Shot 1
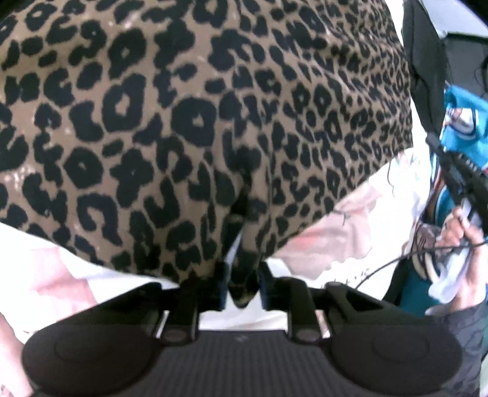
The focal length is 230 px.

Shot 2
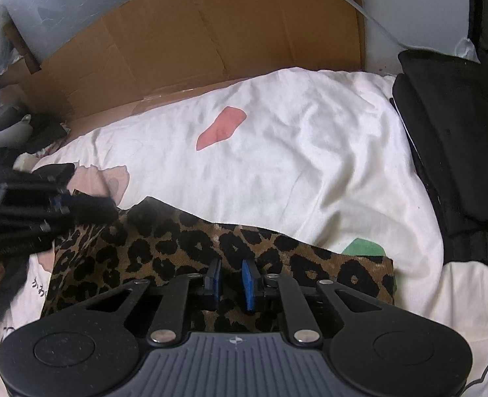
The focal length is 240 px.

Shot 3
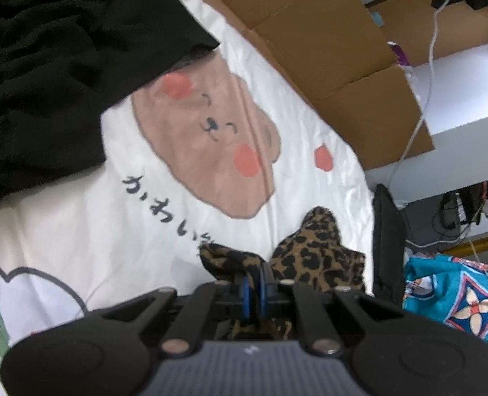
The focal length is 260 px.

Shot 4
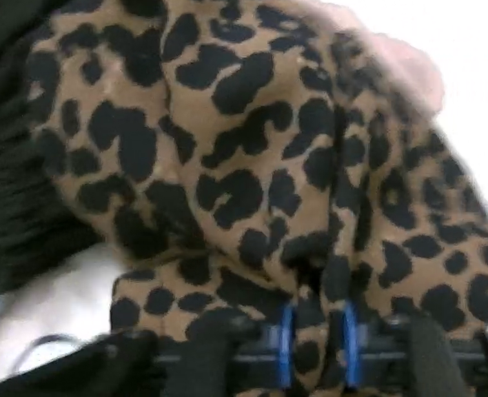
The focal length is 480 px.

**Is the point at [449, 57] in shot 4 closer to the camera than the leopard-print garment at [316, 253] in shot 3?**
No.

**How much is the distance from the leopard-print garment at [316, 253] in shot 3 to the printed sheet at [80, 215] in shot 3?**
About 208 millimetres.

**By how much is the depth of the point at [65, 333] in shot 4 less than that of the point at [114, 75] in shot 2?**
161 millimetres.

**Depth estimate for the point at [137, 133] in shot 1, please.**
About 87 millimetres.

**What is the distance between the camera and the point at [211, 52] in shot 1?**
About 89 millimetres.

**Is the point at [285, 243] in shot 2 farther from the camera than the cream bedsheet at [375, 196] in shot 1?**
No.

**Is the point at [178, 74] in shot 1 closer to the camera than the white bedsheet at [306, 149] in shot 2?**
Yes.

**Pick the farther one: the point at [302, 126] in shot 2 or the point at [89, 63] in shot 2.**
The point at [89, 63] in shot 2.

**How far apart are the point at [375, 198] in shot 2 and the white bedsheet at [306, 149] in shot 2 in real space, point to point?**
About 88 millimetres.

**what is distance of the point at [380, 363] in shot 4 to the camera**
About 90 millimetres.

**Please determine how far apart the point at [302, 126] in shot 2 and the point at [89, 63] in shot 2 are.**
About 508 millimetres.

